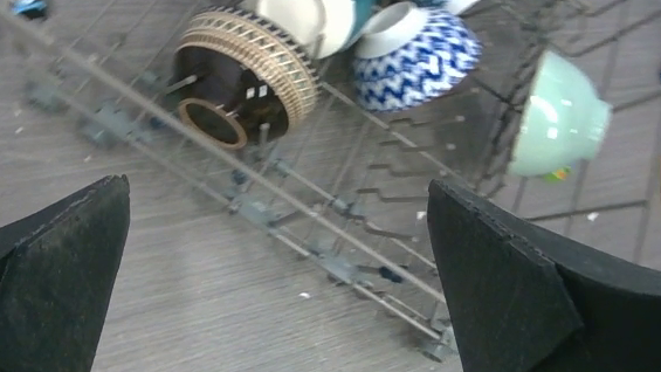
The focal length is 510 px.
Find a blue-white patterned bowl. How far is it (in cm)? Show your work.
Position in the image: (418, 52)
Edges: (355, 79), (465, 27)
Apparent size = √((465 - 355)² + (79 - 27)²) = 122 px
Real size ≈ 9.7 cm
Distance from the camera = focal length × real size / apparent size = 510 × 9.7 / 122 = 40.5 cm
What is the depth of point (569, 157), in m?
0.425
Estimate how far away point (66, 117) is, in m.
0.406
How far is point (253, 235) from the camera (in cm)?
42.9
